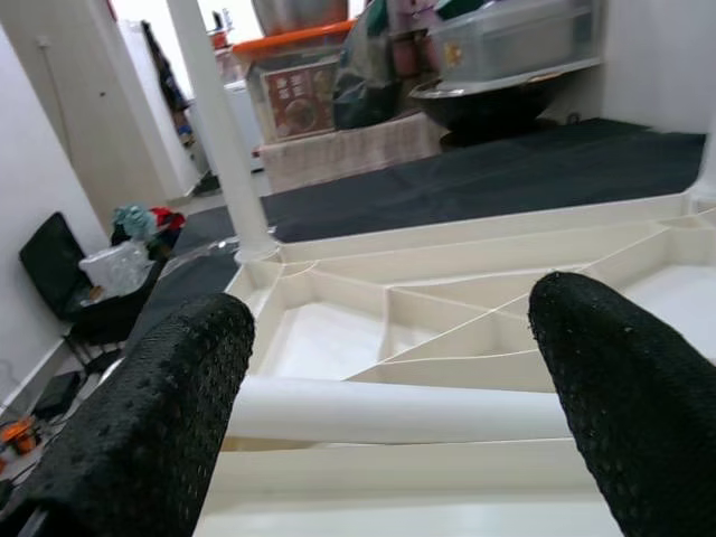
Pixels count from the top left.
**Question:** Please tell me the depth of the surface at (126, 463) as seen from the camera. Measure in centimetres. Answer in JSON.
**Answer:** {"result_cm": 5.7}

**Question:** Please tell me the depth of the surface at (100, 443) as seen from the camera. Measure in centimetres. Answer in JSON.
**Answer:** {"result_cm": 5.7}

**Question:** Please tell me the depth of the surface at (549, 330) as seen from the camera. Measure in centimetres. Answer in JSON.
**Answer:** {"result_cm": 9.4}

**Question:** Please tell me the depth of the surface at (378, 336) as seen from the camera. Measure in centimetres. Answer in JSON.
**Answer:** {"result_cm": 37.5}

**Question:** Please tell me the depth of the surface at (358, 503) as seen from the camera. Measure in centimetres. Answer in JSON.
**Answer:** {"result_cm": 22.7}

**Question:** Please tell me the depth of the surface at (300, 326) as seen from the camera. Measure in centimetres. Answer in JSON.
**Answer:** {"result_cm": 41.7}

